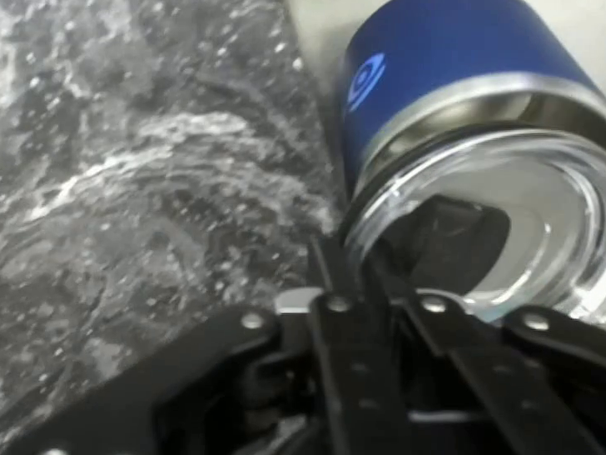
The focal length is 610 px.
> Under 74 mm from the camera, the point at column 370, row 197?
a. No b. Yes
a.
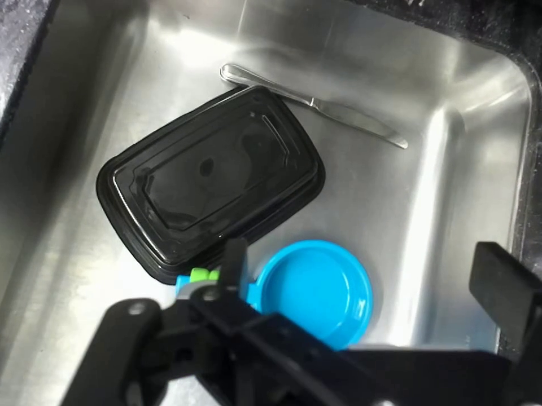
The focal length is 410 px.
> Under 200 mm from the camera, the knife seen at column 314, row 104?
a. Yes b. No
b.
